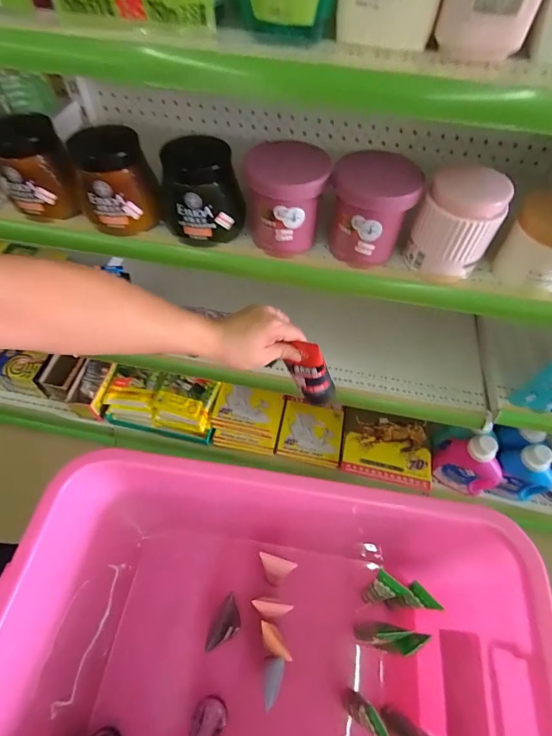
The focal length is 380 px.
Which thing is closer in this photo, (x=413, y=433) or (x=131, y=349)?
(x=131, y=349)

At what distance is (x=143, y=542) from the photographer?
0.640 metres

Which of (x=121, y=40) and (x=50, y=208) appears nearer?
(x=121, y=40)

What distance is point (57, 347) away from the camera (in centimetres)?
35.0

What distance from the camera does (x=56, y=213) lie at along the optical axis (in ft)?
1.863

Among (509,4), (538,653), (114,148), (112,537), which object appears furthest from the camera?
(112,537)

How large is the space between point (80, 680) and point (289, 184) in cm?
71.8

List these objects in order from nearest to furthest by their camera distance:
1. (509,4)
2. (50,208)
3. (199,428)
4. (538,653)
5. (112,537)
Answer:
(509,4), (538,653), (50,208), (112,537), (199,428)

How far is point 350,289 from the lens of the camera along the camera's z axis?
540 millimetres

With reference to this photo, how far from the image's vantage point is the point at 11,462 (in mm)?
1369

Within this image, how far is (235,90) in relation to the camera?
371mm

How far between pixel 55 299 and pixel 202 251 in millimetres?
267

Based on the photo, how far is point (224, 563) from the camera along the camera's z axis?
25.69 inches

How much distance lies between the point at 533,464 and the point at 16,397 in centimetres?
137.2

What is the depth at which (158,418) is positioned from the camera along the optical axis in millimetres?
1067

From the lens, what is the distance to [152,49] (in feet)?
1.190

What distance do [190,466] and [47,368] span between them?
2.715 feet

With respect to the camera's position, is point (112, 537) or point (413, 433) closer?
point (112, 537)

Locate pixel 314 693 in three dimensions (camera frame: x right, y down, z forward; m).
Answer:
(0.057, 0.486, 0.569)

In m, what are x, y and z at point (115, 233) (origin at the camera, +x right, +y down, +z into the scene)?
(-0.235, -0.197, 0.559)

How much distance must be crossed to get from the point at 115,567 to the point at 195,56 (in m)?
0.696

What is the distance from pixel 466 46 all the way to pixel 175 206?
13.93 inches

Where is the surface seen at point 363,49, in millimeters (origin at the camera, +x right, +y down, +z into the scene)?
(81, -292, 350)
